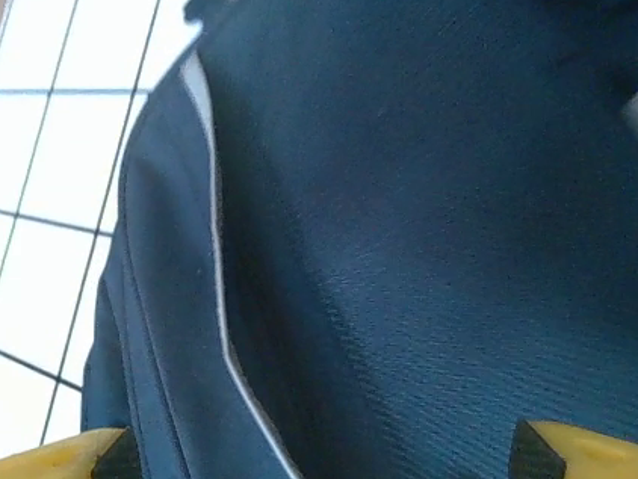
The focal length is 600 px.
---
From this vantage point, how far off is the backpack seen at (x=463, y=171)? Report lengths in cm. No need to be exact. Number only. 18
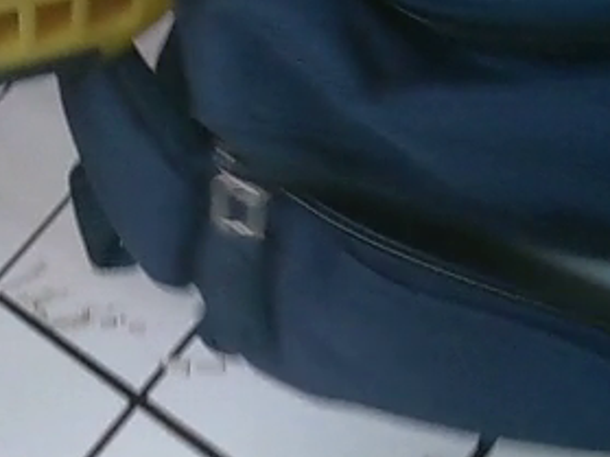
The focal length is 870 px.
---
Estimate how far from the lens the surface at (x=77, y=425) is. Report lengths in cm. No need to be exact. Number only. 26
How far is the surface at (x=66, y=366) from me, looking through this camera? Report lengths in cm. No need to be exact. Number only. 28
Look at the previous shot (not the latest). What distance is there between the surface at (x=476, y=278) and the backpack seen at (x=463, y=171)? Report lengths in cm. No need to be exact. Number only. 3
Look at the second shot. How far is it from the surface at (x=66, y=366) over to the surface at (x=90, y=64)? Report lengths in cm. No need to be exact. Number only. 13
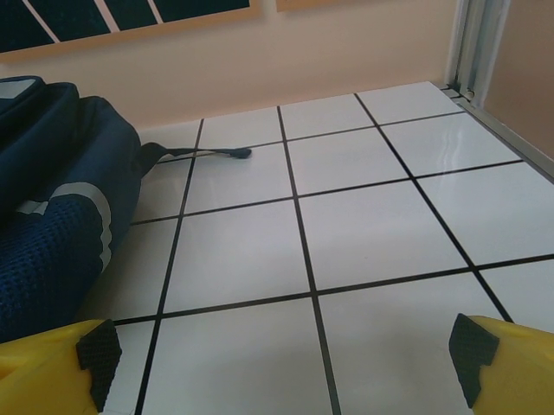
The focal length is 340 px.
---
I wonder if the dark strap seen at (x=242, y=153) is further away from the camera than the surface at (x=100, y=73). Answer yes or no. No.
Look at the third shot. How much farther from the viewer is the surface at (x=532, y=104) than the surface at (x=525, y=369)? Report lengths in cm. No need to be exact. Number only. 30
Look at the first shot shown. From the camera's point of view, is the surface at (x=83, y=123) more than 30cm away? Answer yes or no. Yes.
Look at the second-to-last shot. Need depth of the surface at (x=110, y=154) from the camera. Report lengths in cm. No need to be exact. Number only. 19
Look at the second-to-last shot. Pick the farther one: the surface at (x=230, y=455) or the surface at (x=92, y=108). surface at (x=230, y=455)
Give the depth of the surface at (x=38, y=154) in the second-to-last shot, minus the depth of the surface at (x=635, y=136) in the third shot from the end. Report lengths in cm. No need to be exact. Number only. 19
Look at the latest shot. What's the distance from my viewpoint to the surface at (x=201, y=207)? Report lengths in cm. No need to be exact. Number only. 30
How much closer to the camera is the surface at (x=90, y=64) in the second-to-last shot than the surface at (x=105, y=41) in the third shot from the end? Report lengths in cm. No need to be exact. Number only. 26
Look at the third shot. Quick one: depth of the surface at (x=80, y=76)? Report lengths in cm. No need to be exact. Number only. 43
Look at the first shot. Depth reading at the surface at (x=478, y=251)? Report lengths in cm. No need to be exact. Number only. 17
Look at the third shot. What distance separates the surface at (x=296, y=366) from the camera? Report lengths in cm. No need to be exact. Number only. 18
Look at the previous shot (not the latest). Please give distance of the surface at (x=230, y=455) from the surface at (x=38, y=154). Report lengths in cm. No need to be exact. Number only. 19
